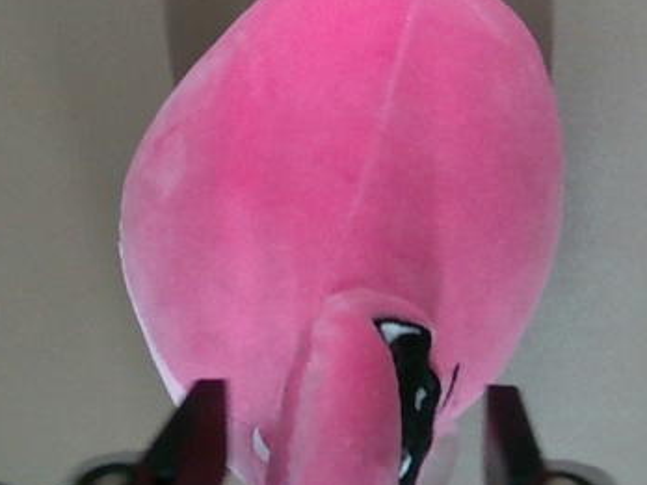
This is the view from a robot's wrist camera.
In this image, the depth of pixel [238, 162] is roughly 19.5 cm.
Looking through the camera, pixel [419, 49] is about 19.4 cm away.
The toy seen at [339, 188] has a depth from the camera of 18.0 cm.
From the lens, pixel [116, 327] is about 40.3 cm away.
The distance separating pixel [238, 162] and the toy seen at [339, 188] is roughly 3.1 cm.
Of pixel [131, 205] and pixel [300, 223], the one sitting further away is pixel [131, 205].
